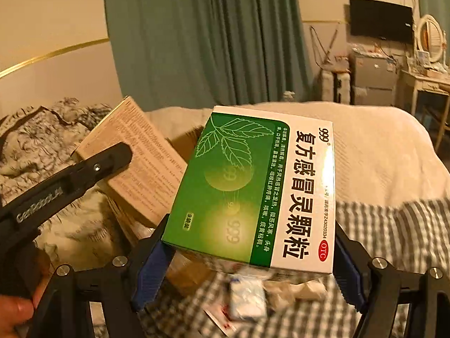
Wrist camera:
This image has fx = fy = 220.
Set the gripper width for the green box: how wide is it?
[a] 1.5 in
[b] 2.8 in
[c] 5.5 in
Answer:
b
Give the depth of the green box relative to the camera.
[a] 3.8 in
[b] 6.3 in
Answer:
a
